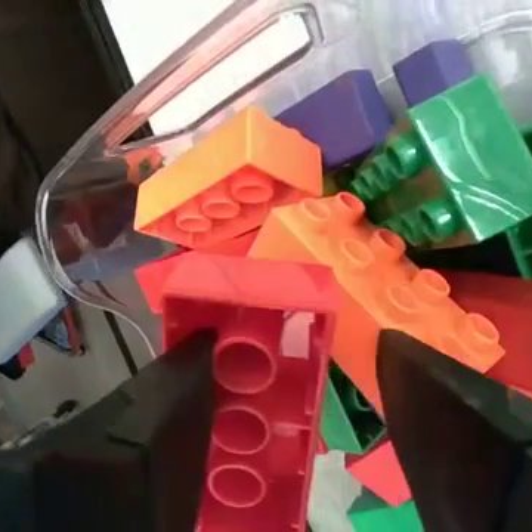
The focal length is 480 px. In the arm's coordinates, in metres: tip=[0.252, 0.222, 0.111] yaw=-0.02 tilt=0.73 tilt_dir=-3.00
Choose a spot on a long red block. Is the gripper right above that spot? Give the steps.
Long red block: at (250, 390)
Where the gripper would land: (304, 349)
Error right in the image ≈ 0.002 m
Error up in the image ≈ 0.003 m
Image right, in the arm's axes = (cos(yaw), sin(yaw)) = (cos(-0.02), sin(-0.02)) = (1.000, -0.020)
Image up, in the arm's axes = (-sin(yaw), cos(yaw)) = (0.020, 1.000)
Move = error right × image right + error up × image up = 0.002 × (1.000, -0.020) + 0.003 × (0.020, 1.000) = (0.002, 0.003) m
Target = tip + move = (0.252, 0.222) + (0.002, 0.003) = (0.254, 0.225) m
Distance to move = √(0.002² + 0.003²) = 0.004 m
Lined up (within 0.02 m)? 0.004 < 0.02, so yes
